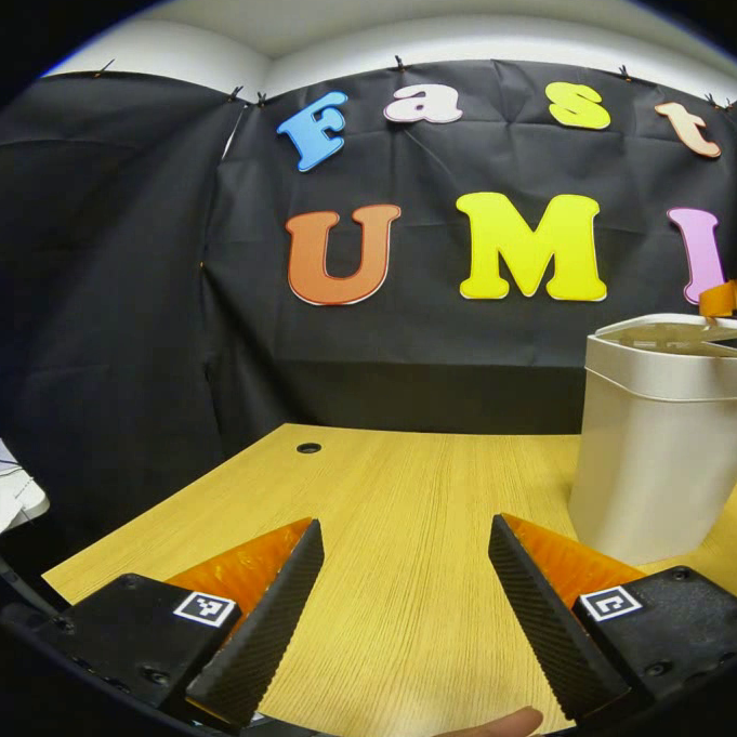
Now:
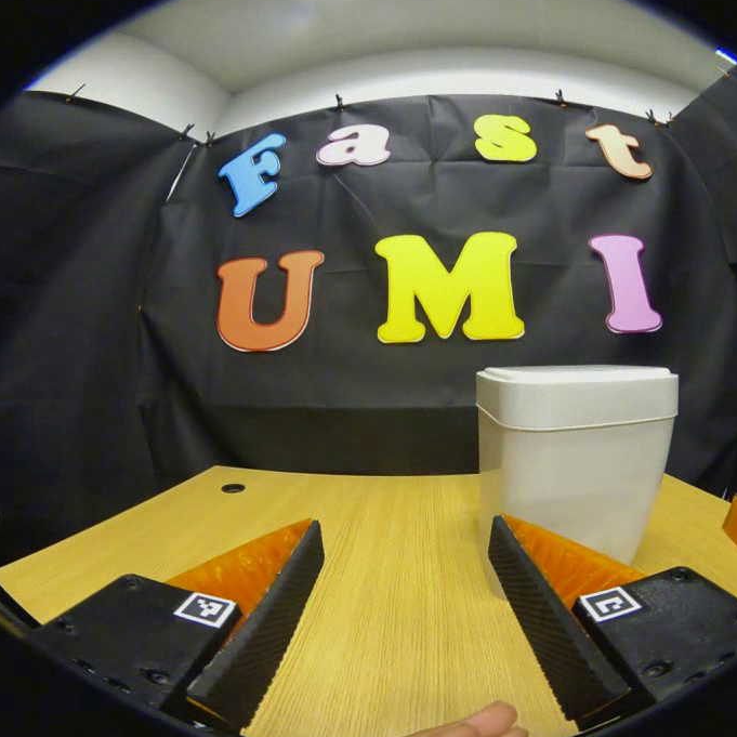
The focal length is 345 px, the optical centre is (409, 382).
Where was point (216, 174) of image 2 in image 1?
[275, 132]
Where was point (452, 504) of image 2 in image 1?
[535, 466]
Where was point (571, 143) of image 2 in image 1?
[642, 116]
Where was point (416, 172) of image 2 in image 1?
[491, 132]
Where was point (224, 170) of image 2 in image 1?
[283, 127]
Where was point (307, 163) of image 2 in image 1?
[374, 120]
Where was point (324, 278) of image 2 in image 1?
[402, 232]
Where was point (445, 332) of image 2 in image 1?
[529, 291]
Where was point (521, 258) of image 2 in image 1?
[603, 222]
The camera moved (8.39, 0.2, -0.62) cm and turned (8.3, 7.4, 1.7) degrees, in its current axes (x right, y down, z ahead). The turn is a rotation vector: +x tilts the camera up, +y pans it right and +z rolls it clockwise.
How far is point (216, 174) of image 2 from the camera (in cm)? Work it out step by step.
In image 1: (275, 132)
Lens distortion: too large to triangulate
Depth by eye ≈ 77.8 cm
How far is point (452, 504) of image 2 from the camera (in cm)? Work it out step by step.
In image 1: (535, 466)
Lens distortion: too large to triangulate
Depth by eye ≈ 59.2 cm
